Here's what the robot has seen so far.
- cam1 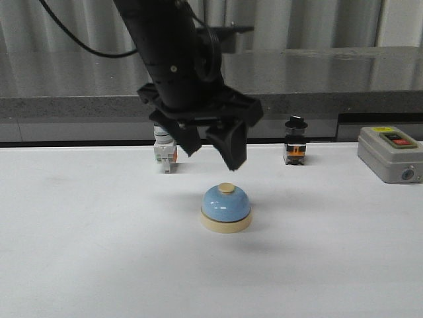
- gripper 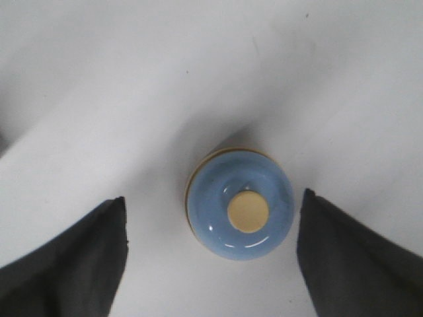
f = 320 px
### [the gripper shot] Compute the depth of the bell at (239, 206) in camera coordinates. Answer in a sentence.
Its depth is about 158 mm.

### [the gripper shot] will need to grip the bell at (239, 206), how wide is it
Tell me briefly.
Looks like 56 mm.

